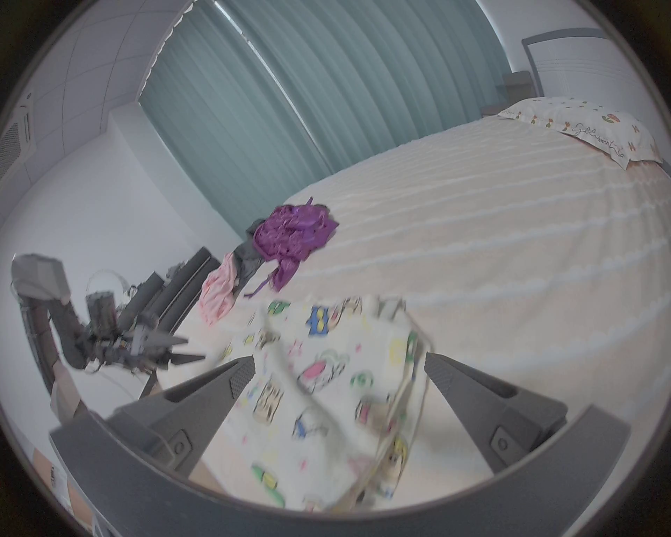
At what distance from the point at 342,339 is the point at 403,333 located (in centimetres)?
6.3

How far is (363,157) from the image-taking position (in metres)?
1.299

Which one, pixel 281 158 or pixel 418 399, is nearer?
pixel 418 399

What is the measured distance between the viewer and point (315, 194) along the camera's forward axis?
984 millimetres

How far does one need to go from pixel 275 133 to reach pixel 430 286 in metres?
1.719

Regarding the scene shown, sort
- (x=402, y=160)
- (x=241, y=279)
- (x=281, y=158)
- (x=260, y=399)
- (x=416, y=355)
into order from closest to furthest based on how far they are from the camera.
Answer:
(x=416, y=355), (x=260, y=399), (x=241, y=279), (x=402, y=160), (x=281, y=158)

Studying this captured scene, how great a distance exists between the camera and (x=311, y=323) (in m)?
0.223

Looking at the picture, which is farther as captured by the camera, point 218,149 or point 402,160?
point 218,149

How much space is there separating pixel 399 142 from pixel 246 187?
61.05 inches

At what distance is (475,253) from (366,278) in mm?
158

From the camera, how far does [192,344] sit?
1.469 ft

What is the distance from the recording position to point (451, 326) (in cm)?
16.0

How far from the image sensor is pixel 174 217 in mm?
1679

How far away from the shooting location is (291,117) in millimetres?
1174

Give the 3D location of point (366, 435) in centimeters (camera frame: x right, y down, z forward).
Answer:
(2.6, 13.4, 11.3)

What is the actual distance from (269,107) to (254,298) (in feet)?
5.239

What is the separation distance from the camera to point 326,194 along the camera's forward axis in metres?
0.836

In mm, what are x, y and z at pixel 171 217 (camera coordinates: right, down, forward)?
(-1955, -619, 1658)

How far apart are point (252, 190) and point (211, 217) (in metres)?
0.800

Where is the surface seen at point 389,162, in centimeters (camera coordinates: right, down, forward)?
(24.9, -49.1, 74.2)

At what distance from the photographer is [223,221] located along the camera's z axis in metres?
2.154

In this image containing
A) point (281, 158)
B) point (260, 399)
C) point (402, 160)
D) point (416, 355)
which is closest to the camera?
point (416, 355)
